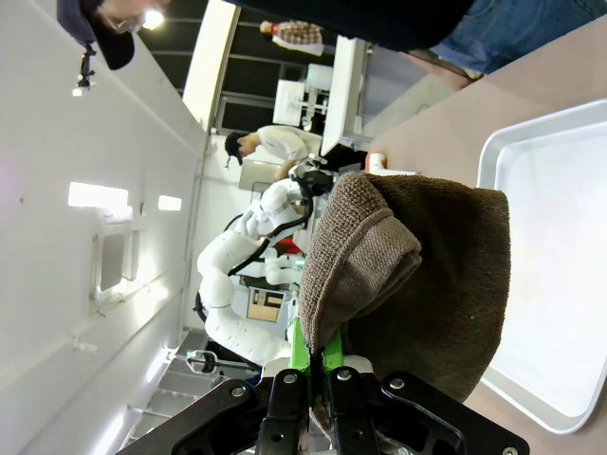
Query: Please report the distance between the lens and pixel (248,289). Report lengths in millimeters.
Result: 3221 millimeters.
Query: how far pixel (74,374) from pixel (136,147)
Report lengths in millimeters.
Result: 2209 millimeters.
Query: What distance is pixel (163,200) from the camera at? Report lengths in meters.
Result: 4.172 meters.
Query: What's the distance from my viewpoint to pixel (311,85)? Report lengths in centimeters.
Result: 508.6 centimeters.
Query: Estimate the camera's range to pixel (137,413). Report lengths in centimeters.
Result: 335.1 centimeters.
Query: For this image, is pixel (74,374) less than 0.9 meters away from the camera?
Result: Nope.
